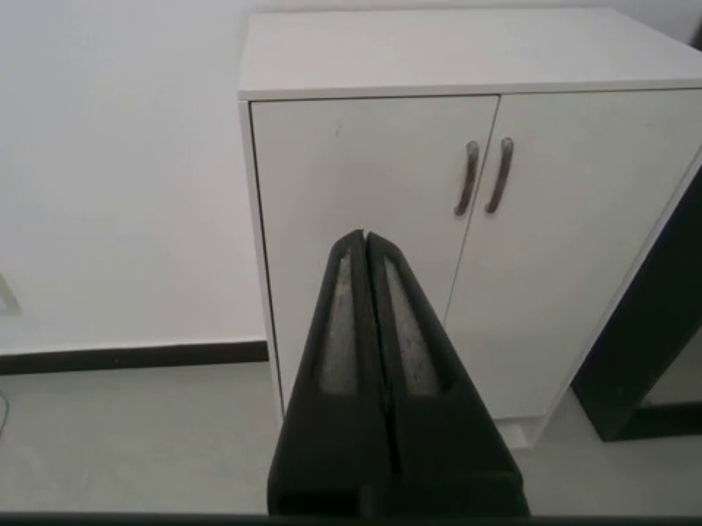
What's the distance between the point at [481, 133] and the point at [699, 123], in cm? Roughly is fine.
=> 21 centimetres
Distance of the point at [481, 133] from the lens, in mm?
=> 439 millimetres
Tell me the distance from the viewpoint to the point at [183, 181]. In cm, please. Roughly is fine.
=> 70 centimetres
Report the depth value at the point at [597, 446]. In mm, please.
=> 905 millimetres
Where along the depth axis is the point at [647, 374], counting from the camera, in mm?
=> 767 millimetres
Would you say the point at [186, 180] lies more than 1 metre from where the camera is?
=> nope
